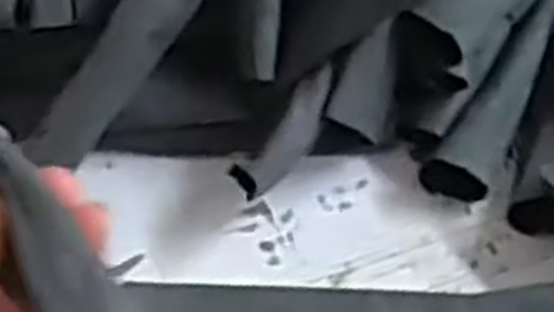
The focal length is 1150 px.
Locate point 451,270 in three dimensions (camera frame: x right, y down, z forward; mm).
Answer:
(73, 48, 481)

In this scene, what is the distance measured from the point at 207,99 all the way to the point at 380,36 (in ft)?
0.265

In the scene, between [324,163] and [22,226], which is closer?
[22,226]

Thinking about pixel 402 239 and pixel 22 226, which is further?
pixel 402 239

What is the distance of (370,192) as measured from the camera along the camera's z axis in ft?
1.659

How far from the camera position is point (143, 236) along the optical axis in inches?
19.55

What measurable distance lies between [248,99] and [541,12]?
0.138 meters

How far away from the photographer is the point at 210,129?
1.680 ft

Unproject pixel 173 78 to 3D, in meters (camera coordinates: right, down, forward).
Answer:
(-0.045, -0.034, 0.501)

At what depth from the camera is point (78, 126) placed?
19.14 inches

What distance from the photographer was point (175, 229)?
19.63 inches

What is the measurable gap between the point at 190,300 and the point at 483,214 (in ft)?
0.456

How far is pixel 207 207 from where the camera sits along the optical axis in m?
0.506

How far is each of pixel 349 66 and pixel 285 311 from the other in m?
0.115

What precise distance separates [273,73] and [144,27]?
5.9 cm

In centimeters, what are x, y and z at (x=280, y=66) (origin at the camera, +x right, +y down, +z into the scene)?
(0.1, -3.9, 49.8)

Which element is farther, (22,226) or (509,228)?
(509,228)

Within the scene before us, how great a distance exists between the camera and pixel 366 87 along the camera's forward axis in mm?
493

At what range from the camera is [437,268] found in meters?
0.481

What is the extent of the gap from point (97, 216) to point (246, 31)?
186 millimetres

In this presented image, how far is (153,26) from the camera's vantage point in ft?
1.578
